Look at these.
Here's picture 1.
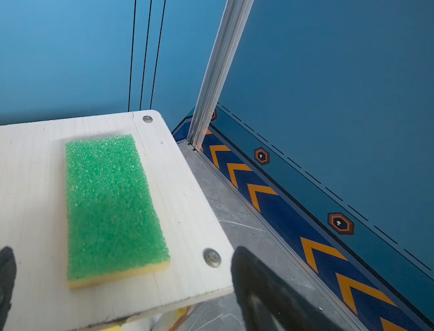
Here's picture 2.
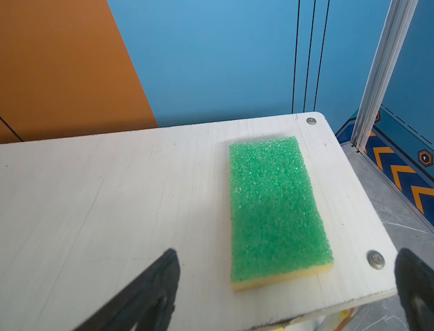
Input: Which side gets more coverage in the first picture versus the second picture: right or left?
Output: Right.
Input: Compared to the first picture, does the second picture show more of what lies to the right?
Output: No.
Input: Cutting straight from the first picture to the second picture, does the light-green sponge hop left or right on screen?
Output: Right.
